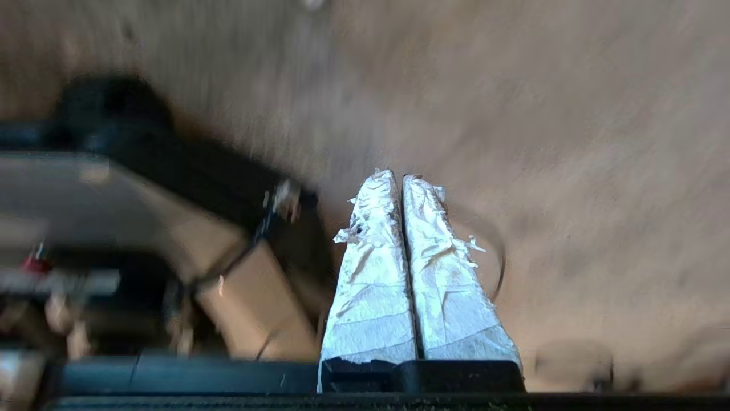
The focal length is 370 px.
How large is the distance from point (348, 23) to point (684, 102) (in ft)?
1.569

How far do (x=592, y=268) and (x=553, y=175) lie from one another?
9.60 inches

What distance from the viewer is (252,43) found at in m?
0.471

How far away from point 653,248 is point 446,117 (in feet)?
1.567

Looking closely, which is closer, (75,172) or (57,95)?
(75,172)

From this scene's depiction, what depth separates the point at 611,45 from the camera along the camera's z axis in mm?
464

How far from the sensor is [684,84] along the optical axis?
0.491m

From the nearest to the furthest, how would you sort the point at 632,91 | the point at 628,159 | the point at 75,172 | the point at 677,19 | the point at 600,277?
the point at 75,172, the point at 677,19, the point at 632,91, the point at 628,159, the point at 600,277

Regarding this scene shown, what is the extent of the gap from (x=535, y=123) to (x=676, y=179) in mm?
266

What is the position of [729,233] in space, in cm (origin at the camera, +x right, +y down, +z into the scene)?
(64.5, 4.5, 64.1)

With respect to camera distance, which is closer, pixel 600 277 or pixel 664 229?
pixel 664 229

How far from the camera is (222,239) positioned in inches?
13.68

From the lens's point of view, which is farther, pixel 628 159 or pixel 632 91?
pixel 628 159

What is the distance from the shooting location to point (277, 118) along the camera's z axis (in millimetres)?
531

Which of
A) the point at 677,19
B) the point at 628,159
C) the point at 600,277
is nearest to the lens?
the point at 677,19

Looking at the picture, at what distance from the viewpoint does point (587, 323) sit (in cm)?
78.8

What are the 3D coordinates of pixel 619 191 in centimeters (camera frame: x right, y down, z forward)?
(41.6, -2.7, 59.4)

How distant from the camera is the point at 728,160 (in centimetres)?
55.8

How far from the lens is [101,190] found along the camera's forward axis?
1.031ft

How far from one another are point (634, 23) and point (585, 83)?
0.082 metres

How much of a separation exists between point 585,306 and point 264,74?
75.8cm

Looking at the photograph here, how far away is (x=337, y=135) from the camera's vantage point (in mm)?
544

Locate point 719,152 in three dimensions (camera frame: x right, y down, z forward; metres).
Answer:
(0.540, -0.085, 0.550)
